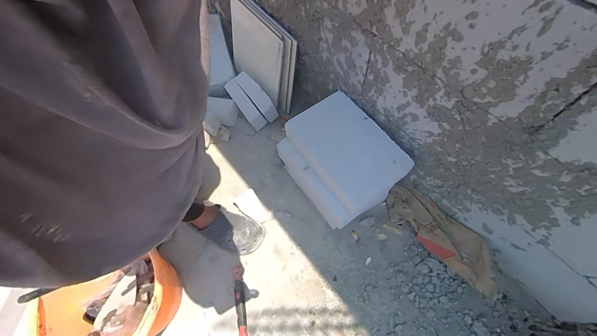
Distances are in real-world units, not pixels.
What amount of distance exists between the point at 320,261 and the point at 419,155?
39.9 cm

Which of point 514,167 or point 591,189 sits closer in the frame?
point 591,189

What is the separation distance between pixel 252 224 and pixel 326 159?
295 millimetres

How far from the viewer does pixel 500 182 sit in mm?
558

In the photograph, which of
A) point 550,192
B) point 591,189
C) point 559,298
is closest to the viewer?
point 591,189

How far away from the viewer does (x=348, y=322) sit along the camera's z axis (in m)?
0.740

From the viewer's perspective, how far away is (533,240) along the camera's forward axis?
58.5 centimetres

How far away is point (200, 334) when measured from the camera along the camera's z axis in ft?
2.481

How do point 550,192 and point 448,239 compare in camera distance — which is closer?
point 550,192

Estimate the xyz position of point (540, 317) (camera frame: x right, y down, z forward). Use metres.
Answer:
(0.596, 0.367, 0.693)

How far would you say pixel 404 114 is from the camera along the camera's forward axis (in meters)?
0.662

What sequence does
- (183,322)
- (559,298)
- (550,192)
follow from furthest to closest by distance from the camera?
(183,322) → (559,298) → (550,192)

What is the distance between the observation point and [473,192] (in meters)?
0.641

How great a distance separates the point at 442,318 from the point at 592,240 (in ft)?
1.262

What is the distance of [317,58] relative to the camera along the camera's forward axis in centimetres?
80.5

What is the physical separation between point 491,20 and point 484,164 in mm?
282

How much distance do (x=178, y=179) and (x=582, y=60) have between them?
47.9cm

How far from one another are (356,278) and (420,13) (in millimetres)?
650

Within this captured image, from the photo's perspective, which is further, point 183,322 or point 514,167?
point 183,322

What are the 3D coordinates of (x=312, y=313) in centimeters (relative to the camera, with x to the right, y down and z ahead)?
(3.7, 39.1, 75.7)

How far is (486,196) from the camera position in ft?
2.025

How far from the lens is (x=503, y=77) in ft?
1.390

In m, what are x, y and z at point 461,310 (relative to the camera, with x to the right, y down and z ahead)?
(0.419, 0.366, 0.726)
